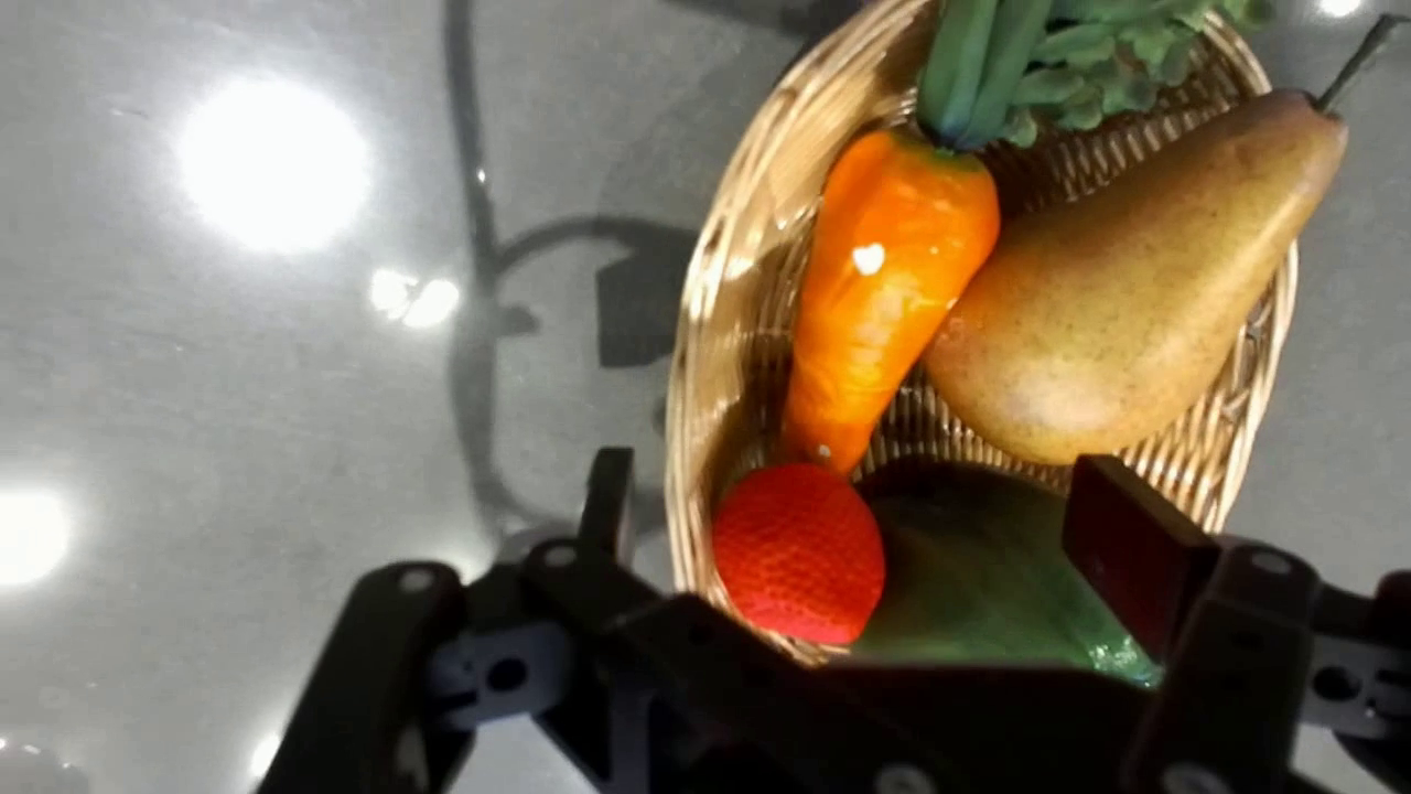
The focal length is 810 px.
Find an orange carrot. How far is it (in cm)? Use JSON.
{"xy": [882, 276], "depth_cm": 18.8}
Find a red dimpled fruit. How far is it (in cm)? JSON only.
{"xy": [800, 550], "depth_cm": 19.2}
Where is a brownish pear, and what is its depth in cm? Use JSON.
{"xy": [1102, 319], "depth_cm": 18.8}
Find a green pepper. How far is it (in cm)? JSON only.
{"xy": [971, 564], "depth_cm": 20.2}
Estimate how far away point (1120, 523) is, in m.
0.142
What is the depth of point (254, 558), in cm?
23.8
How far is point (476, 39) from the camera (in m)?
0.200
